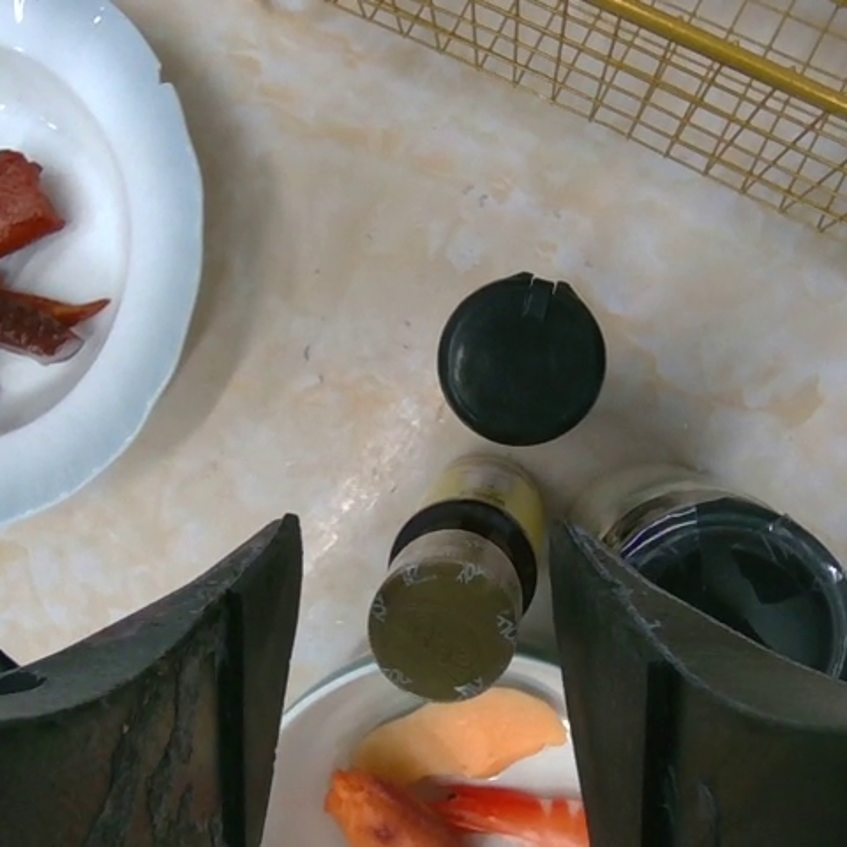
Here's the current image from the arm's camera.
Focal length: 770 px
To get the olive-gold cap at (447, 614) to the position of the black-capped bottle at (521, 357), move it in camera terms 1 inch to the right, 2 inches up and 2 inches forward.
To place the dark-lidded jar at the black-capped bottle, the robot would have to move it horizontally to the left in the image.
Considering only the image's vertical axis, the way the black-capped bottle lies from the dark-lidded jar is up.
